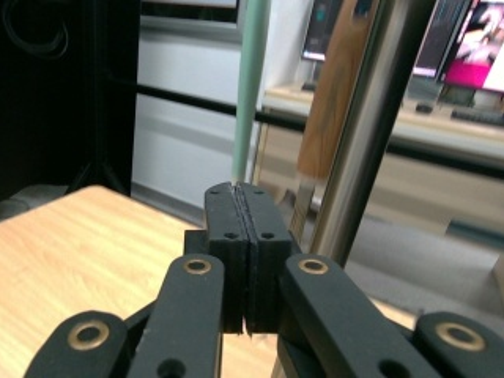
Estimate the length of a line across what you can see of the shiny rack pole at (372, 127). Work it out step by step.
Physical span ≈ 1.7 cm
Opposite edges: (347, 119), (389, 133)
Span in the image = sqrt((389 - 347)^2 + (133 - 119)^2) = 44 px
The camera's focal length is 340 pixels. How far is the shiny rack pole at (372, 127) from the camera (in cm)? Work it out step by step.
Depth = focal length * physical span / span in the image = 340 * 1.7 / 44 = 13.1 cm
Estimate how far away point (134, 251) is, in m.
0.589
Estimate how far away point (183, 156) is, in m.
1.770
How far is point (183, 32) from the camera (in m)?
1.544
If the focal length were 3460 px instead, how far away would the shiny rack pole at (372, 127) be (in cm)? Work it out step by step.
Depth = focal length * physical span / span in the image = 3460 * 1.7 / 44 = 133.7 cm
